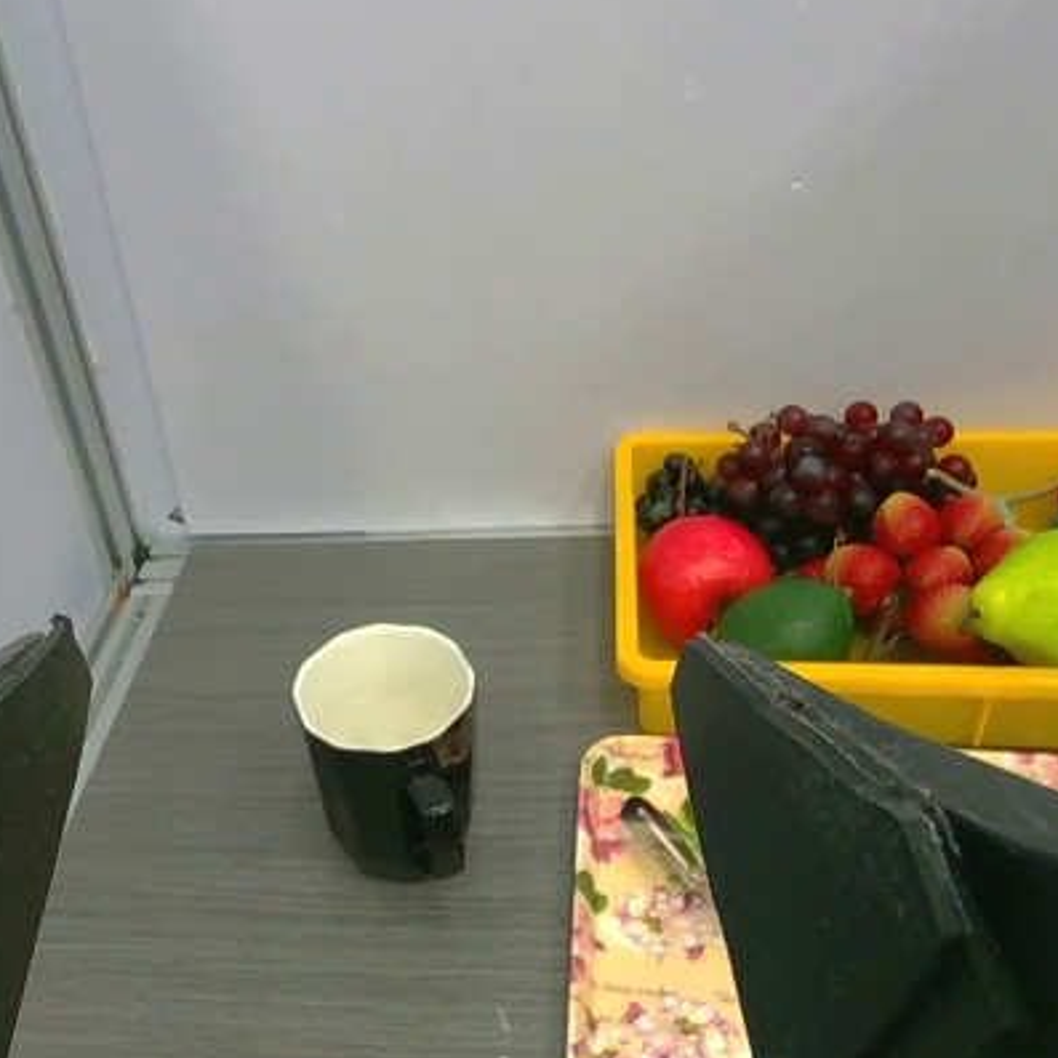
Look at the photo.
the cup, width
[meters]
About 0.073 m.
Could you tell me how long the cup is in the real world, in meters?
About 0.121 m.
Range to the cup, in meters?
About 0.519 m.
